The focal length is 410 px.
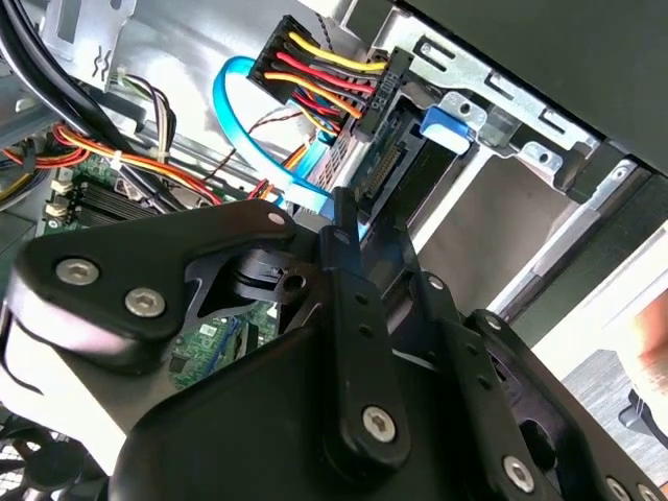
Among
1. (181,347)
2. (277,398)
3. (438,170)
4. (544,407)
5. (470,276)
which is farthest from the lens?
(181,347)

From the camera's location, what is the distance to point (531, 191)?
0.196 m

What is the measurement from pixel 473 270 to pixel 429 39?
138 millimetres

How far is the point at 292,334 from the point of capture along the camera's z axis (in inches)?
3.27

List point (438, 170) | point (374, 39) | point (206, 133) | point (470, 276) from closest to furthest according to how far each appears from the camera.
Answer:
point (374, 39), point (438, 170), point (470, 276), point (206, 133)

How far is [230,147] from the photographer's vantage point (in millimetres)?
304

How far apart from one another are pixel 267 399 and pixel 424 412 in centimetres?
3.1

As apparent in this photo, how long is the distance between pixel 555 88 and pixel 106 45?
211 mm

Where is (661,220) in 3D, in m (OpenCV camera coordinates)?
(0.116, -0.010, 0.144)

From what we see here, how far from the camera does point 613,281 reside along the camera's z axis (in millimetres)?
385

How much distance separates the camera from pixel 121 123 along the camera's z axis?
280 millimetres

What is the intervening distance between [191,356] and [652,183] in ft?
1.211

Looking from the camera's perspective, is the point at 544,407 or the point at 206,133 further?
the point at 206,133

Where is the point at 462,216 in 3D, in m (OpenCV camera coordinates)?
(0.083, -0.020, 0.261)

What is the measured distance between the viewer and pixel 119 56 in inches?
10.54

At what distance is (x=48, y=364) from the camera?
0.066 meters

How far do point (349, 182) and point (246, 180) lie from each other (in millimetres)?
172

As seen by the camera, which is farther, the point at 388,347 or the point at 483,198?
the point at 483,198

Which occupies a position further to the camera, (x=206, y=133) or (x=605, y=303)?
(x=605, y=303)

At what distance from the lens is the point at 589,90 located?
0.395 ft

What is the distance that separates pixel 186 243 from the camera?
85mm

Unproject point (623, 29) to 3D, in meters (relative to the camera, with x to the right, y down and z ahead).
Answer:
(0.080, -0.060, 0.112)
